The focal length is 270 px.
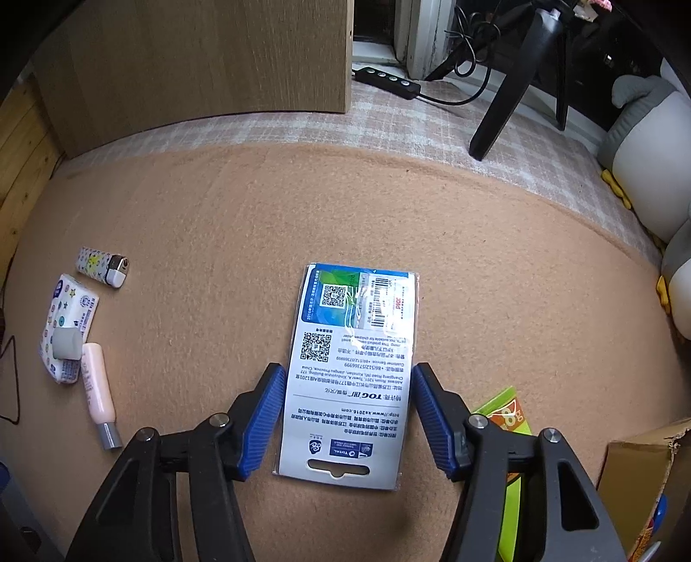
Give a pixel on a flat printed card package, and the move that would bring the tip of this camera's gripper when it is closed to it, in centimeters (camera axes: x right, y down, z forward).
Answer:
(354, 363), offset (0.2, -0.8, -1.1)

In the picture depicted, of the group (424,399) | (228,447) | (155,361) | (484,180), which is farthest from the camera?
(484,180)

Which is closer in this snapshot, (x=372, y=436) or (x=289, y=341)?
(x=372, y=436)

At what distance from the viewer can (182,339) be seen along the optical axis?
0.428 feet

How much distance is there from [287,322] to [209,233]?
0.08 metres

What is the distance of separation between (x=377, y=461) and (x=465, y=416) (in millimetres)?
51

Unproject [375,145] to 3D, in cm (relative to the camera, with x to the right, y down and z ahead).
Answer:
(2.1, -11.4, 17.3)

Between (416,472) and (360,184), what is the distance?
167 millimetres

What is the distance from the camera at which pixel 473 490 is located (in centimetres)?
4.7

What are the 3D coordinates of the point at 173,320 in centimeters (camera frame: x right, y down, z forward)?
(-10.3, 1.2, 13.4)

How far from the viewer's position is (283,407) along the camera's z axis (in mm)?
115

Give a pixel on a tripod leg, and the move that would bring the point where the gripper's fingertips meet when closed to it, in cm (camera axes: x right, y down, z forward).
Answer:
(505,100), offset (11.7, -18.5, 0.0)

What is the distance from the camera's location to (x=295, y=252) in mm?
144

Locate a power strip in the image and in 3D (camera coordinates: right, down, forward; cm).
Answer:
[385, 80], at (3.8, -21.6, 19.5)

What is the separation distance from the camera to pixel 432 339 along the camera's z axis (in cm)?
12.7

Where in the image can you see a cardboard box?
[639, 476]

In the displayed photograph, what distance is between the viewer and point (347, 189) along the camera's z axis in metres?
0.16

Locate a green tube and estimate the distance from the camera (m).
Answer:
(505, 415), 0.109 m

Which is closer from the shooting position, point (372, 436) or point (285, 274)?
point (372, 436)

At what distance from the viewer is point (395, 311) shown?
0.407 feet

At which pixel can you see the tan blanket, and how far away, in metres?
[216,225], 0.152 metres

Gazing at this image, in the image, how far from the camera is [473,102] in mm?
197

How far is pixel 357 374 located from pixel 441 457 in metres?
0.06
